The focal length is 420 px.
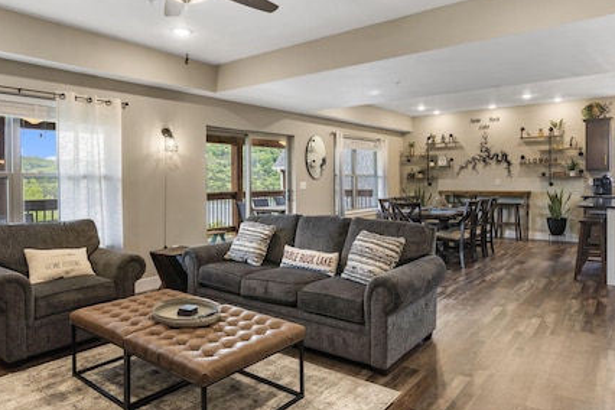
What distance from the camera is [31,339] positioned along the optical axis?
3102 millimetres

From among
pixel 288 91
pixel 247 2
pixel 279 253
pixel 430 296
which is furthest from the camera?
pixel 288 91

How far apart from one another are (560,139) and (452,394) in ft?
23.3

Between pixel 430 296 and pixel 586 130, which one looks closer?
pixel 430 296

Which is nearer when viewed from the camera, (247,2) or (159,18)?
(247,2)

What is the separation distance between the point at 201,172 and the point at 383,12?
3.10 metres

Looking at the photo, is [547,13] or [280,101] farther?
[280,101]

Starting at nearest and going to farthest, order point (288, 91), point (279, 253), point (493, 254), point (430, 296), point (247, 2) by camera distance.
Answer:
point (247, 2) → point (430, 296) → point (279, 253) → point (288, 91) → point (493, 254)

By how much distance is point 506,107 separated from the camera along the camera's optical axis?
8.45m

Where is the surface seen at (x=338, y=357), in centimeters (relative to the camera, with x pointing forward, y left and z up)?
(308, -23, -108)

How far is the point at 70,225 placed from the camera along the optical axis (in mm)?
4011

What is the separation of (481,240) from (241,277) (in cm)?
455

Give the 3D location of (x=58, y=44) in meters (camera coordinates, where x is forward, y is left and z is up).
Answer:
(3.95, 2.29, 1.49)

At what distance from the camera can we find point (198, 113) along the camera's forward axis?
5.52 metres

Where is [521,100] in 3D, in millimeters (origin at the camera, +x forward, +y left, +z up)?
(7612, -4024, 1969)

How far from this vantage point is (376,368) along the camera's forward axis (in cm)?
282

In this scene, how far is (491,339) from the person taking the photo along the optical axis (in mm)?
3353

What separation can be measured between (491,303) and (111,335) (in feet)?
11.3

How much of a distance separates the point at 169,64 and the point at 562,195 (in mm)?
7278

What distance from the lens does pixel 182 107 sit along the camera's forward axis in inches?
210

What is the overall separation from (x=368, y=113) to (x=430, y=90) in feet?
9.71

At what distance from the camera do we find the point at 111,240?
4541 mm

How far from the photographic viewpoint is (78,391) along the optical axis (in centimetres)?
271
